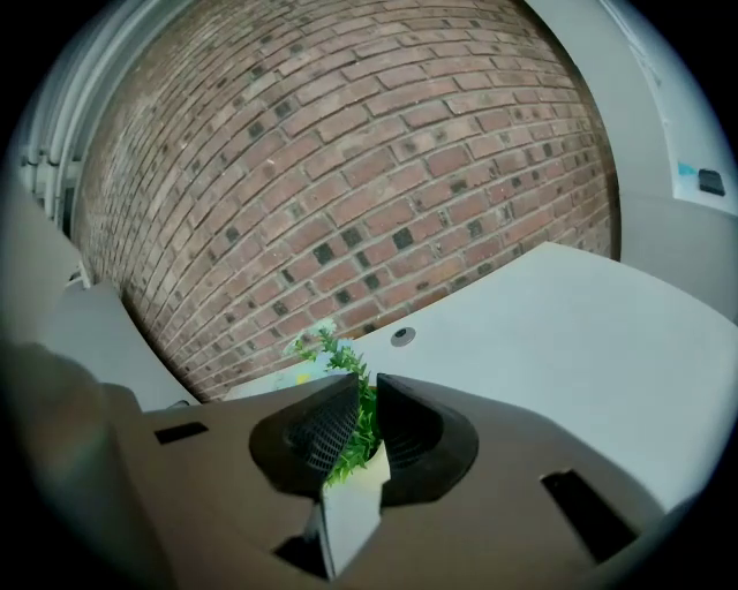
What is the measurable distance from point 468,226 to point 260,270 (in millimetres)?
533

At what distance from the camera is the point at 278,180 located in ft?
1.07

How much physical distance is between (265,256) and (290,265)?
69 millimetres

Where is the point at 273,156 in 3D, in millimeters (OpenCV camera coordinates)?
(-218, -307, 304)

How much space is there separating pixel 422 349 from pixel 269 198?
0.47 meters

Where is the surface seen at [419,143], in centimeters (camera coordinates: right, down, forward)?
(10.5, -32.5, 30.5)

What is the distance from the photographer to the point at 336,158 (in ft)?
1.04

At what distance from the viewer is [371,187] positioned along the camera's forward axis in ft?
1.13

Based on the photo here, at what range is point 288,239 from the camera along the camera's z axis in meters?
0.38

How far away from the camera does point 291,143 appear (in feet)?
0.97

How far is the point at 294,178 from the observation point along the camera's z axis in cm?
32.8

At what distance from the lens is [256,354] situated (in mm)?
514

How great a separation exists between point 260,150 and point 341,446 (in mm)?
525

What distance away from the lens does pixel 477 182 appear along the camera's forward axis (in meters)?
0.34

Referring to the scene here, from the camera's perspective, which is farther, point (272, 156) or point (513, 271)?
point (513, 271)

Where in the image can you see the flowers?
(328,353)

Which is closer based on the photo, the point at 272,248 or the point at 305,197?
the point at 305,197

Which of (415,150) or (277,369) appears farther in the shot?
(277,369)
